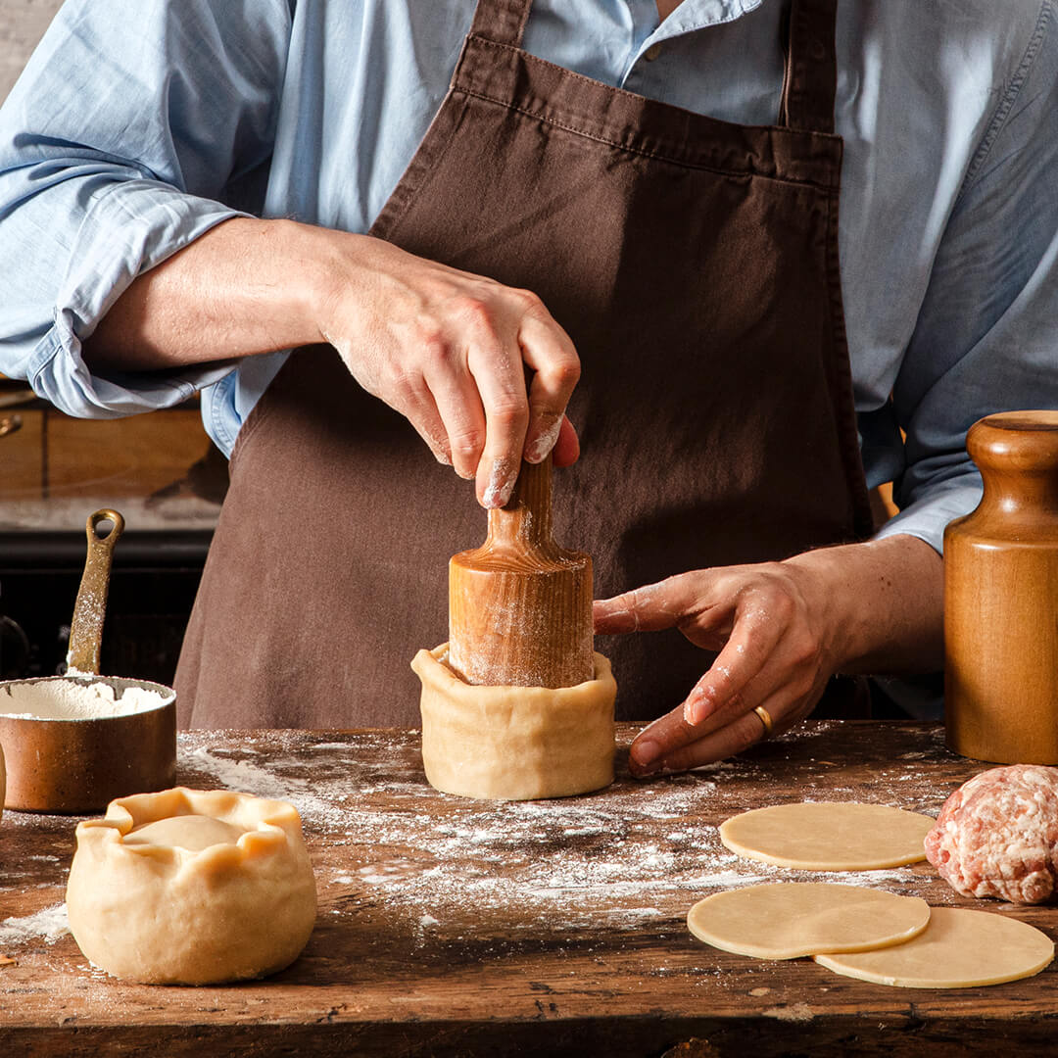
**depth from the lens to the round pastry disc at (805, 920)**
About 81.9 cm.

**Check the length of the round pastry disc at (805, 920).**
Roughly 9.5 cm.

